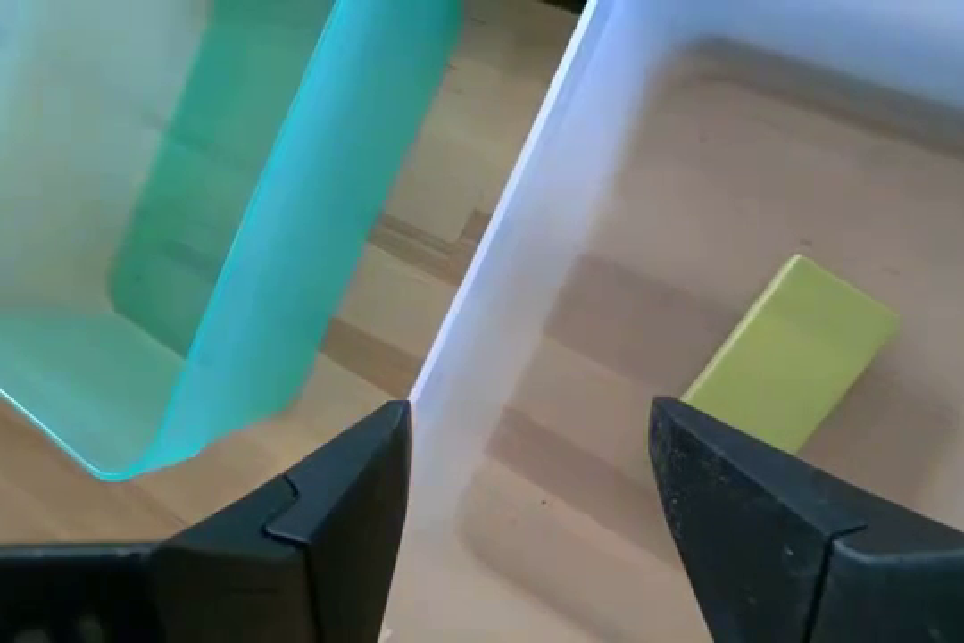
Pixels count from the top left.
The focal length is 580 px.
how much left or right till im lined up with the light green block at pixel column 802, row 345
right 73 mm
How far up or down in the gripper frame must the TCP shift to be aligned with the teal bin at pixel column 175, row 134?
up 45 mm
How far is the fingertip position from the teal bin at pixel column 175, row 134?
213 mm
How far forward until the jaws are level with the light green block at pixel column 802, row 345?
44 mm
